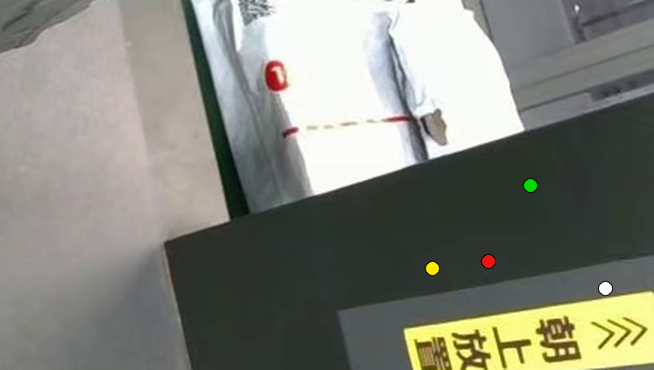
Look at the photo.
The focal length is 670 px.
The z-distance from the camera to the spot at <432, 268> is 0.232 metres.
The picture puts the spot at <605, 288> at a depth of 0.197 metres.
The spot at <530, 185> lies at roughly 0.207 metres from the camera.
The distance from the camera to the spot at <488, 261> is 0.219 metres.
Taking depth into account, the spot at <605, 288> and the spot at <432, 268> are 0.058 metres apart.
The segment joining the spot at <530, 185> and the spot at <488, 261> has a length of 0.029 metres.
